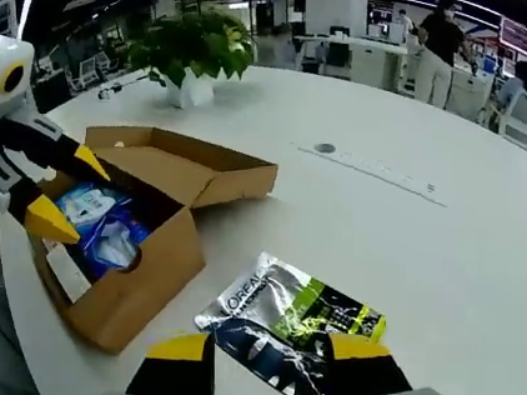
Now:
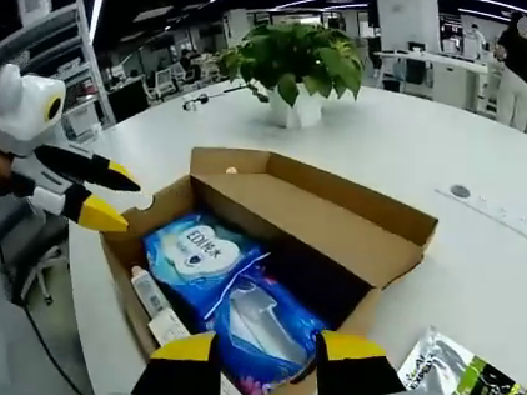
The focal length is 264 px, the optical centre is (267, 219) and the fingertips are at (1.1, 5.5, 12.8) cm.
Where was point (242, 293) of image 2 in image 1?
[111, 228]
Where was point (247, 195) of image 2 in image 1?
[124, 160]
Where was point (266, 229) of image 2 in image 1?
[128, 180]
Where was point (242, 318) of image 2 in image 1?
[112, 248]
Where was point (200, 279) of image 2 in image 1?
[84, 225]
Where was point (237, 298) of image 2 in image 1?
[110, 235]
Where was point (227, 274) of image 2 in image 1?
[101, 217]
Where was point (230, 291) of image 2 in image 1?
[102, 229]
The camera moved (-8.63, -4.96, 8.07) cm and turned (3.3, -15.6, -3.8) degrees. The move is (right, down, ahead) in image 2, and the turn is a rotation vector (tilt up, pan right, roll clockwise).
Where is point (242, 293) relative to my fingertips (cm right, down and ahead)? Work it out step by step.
In image 1: (111, 228)
Lens distortion: noticeable, but triangulation still works here
With the camera's turn undone = (111, 228) rotated by (-3.3, 15.6, 3.8) degrees = (195, 234)
Disparity in y = 234 − 293 = -59 px
Pixels from centre = 234 − 219 = 15 px
Depth = (focal length × move down − pixels from centre × move ahead) / disparity = (264 × (-4.96) − 15 × 8.07) / (-59) = (-1309.44 − 121.05) / (-59) = -1430.49 / (-59) = 24.2 cm
Right of the camera ≈ -2.3 cm
Down from the camera ≈ 7.0 cm
From the fingertips = (right, down, depth) − fingertips = (-2.3, 7.0, 24.2) − (1.1, 5.5, 12.8) = (-3.4, 1.5, 11.4) cm
Between the fingers? no
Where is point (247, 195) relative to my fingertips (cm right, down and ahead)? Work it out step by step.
In image 1: (124, 160)
Lens distortion: too large to triangulate
Depth ≈ 32.3 cm
Right of the camera = (x − centre x) × depth / focal length = (247 − 267) × 32.3 / 264 = -2.4 cm
Down from the camera = (y − centre y) × depth / focal length = (195 − 219) × 32.3 / 264 = -2.9 cm
From the fingertips = (right, down, depth) − fingertips = (-2.4, -2.9, 32.3) − (1.1, 5.5, 12.8) = (-3.5, -8.4, 19.5) cm
Between the fingers? no
